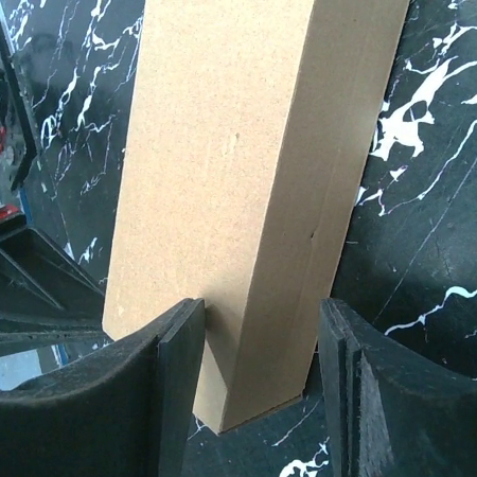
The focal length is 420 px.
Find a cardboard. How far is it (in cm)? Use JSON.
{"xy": [259, 92], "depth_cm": 13.2}
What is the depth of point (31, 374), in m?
0.430
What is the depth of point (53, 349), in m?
0.377
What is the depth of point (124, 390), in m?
0.073
